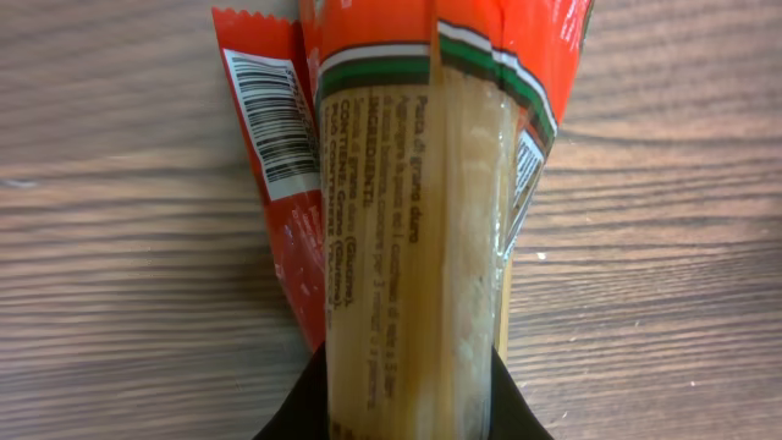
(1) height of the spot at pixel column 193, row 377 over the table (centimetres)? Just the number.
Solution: 0
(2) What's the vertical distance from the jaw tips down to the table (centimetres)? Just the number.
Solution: 5
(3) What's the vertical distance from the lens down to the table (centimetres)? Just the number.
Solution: 14
